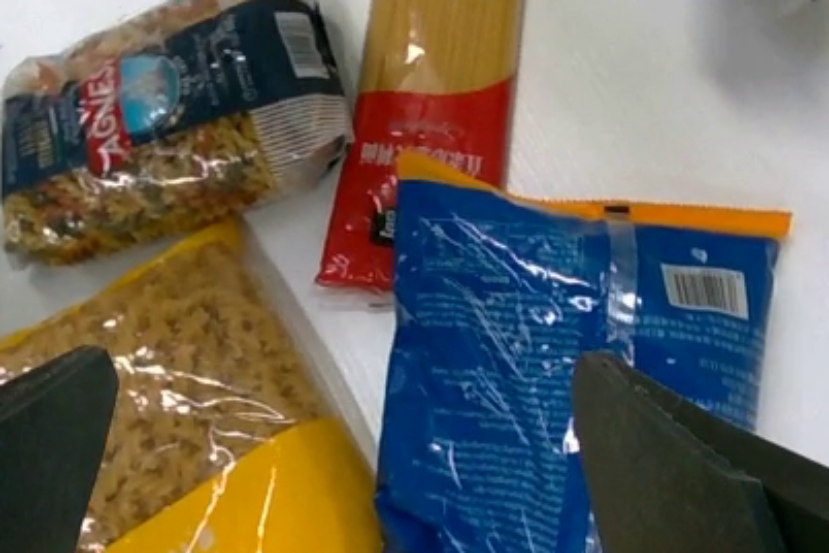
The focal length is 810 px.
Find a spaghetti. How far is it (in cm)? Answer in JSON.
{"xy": [429, 44], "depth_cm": 43.0}
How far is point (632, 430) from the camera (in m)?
0.117
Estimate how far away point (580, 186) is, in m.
0.418
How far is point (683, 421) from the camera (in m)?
0.105
